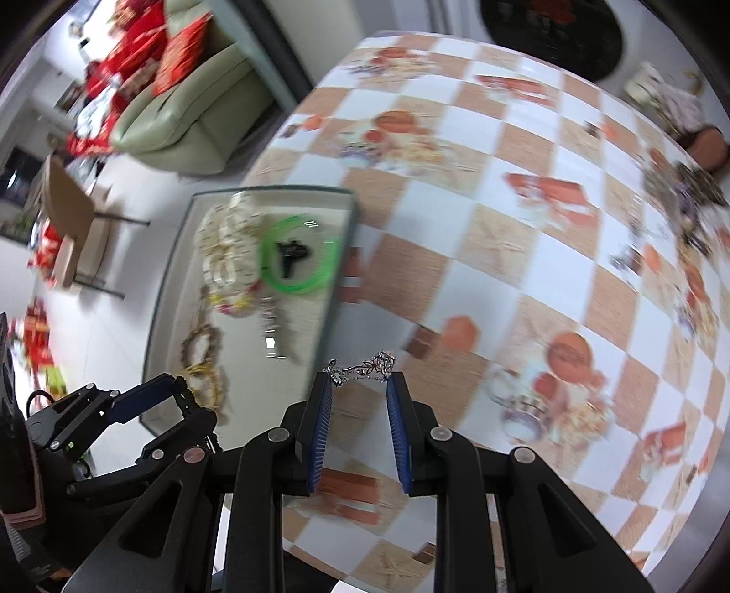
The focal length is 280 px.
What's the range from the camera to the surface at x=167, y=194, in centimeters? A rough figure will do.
125 cm.

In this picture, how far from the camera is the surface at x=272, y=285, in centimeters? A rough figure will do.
27 cm.

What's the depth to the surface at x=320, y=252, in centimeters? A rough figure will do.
26 cm.

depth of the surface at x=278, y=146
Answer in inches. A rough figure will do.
12 in.

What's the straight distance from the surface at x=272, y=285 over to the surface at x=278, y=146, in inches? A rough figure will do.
8 in.

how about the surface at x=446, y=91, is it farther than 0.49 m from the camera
No.

